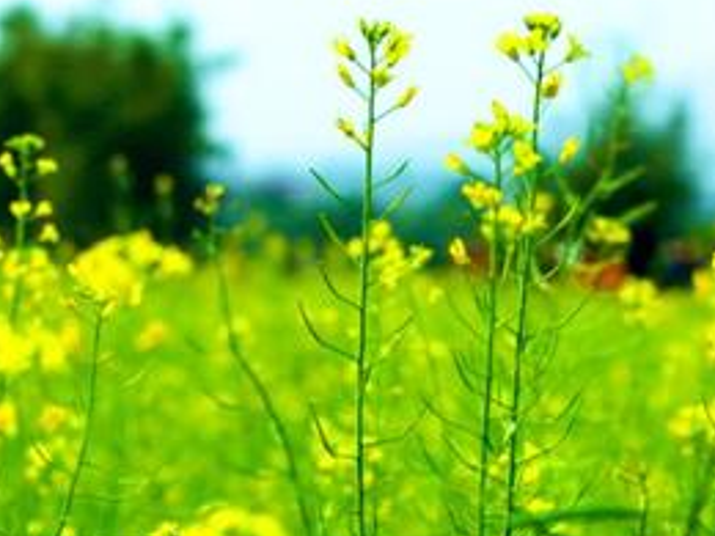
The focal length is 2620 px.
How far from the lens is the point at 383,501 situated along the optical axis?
14.1 ft

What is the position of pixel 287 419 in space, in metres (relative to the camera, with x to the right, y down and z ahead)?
(-0.18, 0.39, 6.81)

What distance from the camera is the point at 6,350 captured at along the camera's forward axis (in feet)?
7.84

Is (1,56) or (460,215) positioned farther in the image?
(1,56)

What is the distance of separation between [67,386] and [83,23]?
140 feet

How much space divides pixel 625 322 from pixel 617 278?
1.05m

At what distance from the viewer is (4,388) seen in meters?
4.02

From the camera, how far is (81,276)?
332 centimetres

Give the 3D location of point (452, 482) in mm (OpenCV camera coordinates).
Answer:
(131, 298, 3639)

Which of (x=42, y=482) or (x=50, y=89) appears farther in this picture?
(x=50, y=89)

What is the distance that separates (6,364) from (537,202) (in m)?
0.92

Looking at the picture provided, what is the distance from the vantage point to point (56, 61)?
47.7m

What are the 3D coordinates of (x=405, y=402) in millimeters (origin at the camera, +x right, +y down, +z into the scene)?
(107, 300, 5842)

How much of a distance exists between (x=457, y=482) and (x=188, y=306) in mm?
7848

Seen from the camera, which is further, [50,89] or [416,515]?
[50,89]

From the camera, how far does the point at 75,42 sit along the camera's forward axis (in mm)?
48047

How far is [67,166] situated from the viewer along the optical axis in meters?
42.3

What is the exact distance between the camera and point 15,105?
4831cm

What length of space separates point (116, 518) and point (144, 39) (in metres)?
42.7

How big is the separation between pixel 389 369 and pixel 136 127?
1577 inches

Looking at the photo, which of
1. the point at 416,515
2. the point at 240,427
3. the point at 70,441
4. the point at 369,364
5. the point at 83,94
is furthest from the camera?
the point at 83,94

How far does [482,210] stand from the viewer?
291 cm

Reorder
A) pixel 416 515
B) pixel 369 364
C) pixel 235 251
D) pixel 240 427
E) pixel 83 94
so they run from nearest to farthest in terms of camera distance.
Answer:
pixel 369 364 < pixel 416 515 < pixel 240 427 < pixel 235 251 < pixel 83 94
